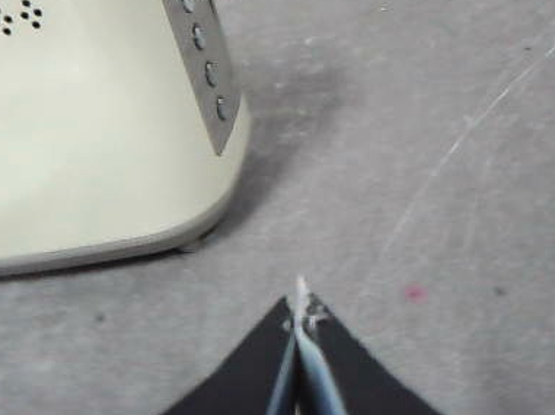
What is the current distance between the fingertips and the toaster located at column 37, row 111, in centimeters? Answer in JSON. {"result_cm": 22}
